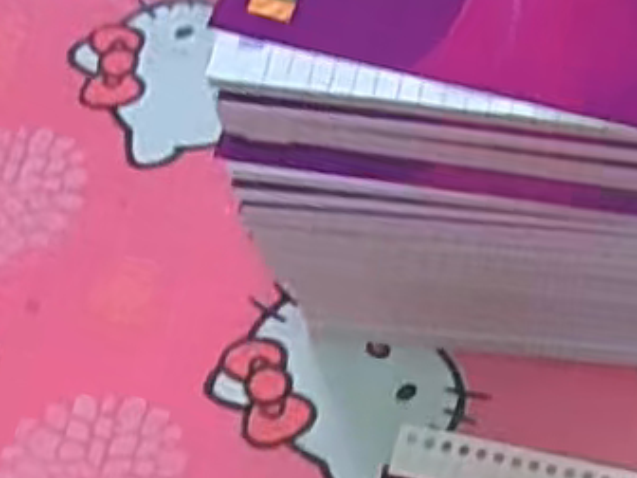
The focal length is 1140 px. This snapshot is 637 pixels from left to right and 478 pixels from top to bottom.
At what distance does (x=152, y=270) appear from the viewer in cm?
45.6

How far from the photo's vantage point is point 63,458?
1.394 ft

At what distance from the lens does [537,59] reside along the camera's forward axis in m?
0.304

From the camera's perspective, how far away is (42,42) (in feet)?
1.690

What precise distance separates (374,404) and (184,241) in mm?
103

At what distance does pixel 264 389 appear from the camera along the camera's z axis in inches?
16.65

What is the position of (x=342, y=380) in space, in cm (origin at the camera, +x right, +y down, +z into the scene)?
(0.9, 5.2, 41.9)

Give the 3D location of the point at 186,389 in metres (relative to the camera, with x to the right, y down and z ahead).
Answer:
(-0.048, 0.056, 0.429)

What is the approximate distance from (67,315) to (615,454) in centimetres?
21.5

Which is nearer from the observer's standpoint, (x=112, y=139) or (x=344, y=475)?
(x=344, y=475)

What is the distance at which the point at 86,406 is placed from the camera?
433 millimetres

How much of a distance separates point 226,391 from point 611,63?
0.198 m

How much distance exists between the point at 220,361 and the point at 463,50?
17.1cm

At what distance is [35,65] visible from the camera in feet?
1.673

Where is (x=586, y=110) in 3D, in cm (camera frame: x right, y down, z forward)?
(7.1, -3.4, 29.5)

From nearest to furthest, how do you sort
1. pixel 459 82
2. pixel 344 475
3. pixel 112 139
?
pixel 459 82
pixel 344 475
pixel 112 139

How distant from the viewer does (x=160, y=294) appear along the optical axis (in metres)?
0.449

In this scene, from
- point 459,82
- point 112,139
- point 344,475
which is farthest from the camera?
point 112,139

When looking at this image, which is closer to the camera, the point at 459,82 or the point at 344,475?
the point at 459,82

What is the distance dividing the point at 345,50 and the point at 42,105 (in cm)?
21.8

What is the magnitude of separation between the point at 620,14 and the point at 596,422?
0.156m

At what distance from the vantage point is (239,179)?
341 millimetres
